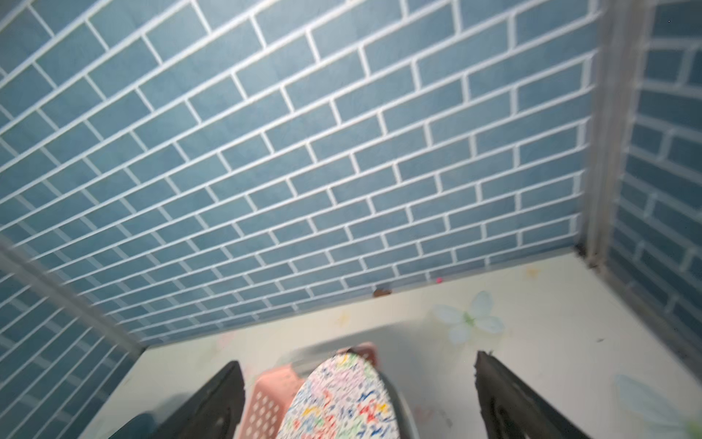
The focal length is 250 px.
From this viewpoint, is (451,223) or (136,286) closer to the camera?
(451,223)

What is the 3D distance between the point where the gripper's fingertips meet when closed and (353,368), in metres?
0.245

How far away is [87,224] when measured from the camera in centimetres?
54.1

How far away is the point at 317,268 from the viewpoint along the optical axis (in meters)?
0.559

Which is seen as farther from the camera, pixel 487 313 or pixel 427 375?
pixel 487 313

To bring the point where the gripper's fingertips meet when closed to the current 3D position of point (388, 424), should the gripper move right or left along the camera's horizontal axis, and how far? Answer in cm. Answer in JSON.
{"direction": "right", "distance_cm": 3.4}

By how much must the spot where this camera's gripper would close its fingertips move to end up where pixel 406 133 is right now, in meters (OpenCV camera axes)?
(0.079, -0.185, 0.285)

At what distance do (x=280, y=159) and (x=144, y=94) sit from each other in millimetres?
226

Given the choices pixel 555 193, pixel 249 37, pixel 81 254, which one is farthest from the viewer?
pixel 81 254

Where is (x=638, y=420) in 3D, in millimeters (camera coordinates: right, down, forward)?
(328, 208, 283)

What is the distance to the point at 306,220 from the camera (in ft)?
1.620

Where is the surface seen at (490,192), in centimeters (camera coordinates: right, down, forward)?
(23.2, -5.4, 41.8)

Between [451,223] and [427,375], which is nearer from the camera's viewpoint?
[427,375]

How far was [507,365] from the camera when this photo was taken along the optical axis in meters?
0.371

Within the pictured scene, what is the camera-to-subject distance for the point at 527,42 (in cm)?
30.5

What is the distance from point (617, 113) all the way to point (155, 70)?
65.8cm

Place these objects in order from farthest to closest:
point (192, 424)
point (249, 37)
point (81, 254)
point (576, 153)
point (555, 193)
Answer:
point (81, 254) > point (555, 193) > point (576, 153) > point (249, 37) > point (192, 424)

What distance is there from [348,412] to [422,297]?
0.942 ft

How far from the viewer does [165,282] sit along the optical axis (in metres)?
0.622

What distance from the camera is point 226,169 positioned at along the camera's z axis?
451 millimetres

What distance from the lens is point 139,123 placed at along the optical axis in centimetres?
41.7

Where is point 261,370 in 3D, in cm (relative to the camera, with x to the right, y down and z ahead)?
(-20.1, 28.8, 53.2)

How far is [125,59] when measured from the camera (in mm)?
366

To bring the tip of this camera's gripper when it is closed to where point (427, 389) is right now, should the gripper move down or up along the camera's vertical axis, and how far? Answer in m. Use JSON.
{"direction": "down", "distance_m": 0.185}

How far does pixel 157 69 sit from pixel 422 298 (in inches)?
23.26

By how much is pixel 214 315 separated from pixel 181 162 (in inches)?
16.16

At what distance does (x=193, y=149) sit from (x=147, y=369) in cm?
62.9
